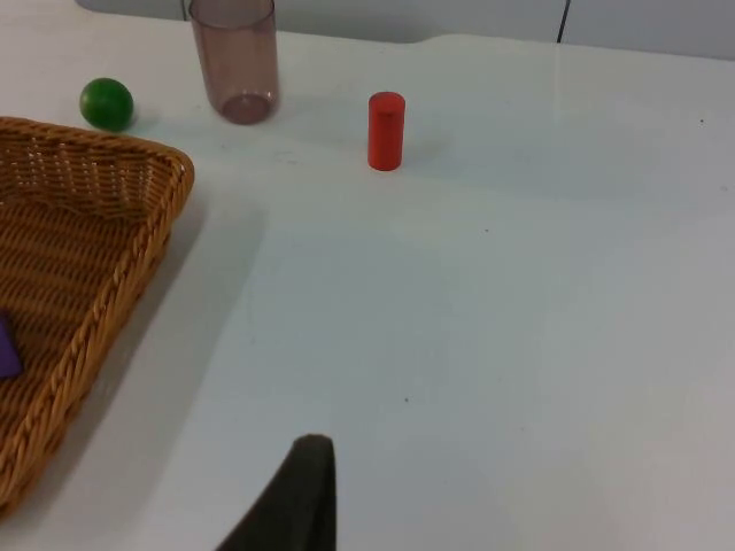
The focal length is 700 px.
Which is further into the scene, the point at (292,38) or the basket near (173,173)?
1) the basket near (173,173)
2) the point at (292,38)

2

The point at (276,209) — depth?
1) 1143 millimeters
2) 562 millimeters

2

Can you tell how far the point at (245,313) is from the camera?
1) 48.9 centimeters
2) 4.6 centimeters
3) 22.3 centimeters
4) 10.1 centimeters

1

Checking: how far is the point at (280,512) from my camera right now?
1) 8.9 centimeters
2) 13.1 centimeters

1

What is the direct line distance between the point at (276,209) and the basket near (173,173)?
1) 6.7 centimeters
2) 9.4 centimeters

2

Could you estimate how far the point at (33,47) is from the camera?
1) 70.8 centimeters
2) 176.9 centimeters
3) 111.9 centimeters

1

